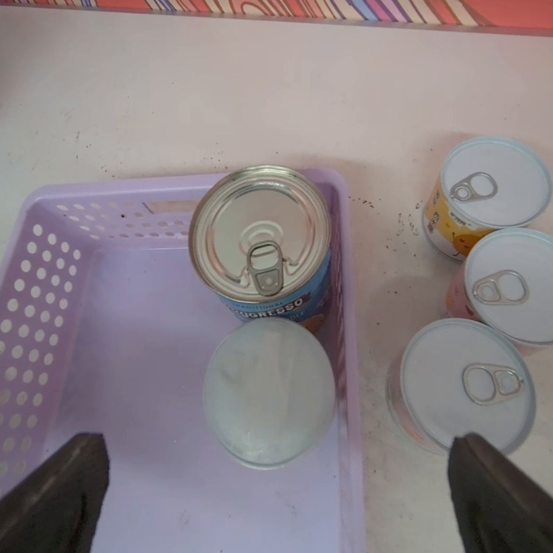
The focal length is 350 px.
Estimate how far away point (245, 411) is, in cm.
19.9
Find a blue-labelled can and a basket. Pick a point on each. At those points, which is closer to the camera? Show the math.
Blue-labelled can: at (260, 233), depth ≈ 21.7 cm
Basket: at (102, 330), depth ≈ 32.1 cm
Comparison: 21.7 < 32.1
Answer: blue-labelled can
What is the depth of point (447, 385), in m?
0.215
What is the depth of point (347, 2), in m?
0.459
